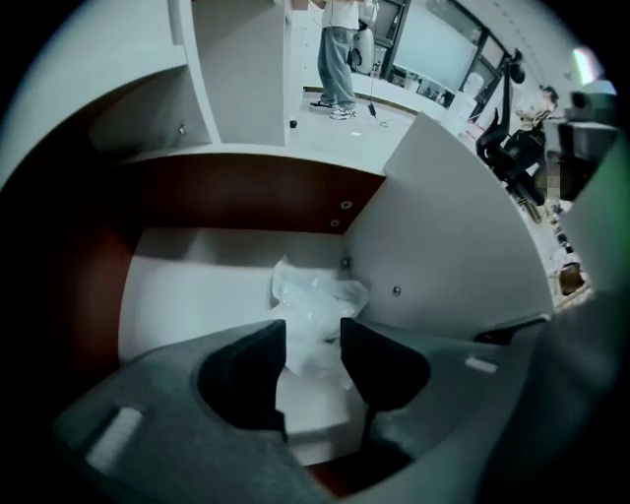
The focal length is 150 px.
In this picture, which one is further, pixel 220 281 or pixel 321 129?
pixel 321 129

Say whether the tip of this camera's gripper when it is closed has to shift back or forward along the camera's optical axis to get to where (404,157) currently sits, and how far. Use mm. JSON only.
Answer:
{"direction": "back", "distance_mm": 20}

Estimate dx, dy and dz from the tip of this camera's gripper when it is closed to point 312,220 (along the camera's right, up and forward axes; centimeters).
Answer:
(-1.3, 8.7, 5.3)

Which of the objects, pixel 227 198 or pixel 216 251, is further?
pixel 216 251

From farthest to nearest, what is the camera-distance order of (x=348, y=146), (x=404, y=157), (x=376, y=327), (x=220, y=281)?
(x=348, y=146)
(x=220, y=281)
(x=404, y=157)
(x=376, y=327)

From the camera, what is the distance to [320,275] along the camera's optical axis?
0.546 feet

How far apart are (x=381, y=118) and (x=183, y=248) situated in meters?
2.121

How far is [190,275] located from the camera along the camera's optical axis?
0.139 meters

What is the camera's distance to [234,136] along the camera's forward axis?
1.513ft

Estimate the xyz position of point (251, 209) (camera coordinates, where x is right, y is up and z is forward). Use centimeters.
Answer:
(-6.7, 4.2, 14.2)

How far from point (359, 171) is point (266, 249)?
126 mm

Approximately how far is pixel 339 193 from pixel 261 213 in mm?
82

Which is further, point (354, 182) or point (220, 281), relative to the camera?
point (220, 281)

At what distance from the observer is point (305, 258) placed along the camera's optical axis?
0.171m

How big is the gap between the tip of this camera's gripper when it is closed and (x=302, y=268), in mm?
70

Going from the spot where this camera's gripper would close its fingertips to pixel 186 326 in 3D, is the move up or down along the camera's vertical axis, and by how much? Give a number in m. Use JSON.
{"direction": "down", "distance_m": 0.027}

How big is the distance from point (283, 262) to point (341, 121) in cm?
149.0

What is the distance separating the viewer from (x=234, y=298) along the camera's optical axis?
0.140 metres

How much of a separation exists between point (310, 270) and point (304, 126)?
1.241 meters

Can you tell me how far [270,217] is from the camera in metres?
0.156

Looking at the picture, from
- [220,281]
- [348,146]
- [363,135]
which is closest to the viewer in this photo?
[220,281]

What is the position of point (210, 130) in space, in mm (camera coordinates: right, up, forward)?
(-79, 88, 78)

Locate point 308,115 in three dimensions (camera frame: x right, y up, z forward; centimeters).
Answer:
(-7.7, 121.3, 107.1)

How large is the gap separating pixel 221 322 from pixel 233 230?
0.106 meters

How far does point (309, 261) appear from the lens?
17.1 centimetres

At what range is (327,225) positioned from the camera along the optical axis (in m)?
0.174

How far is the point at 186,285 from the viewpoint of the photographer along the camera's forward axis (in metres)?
0.133
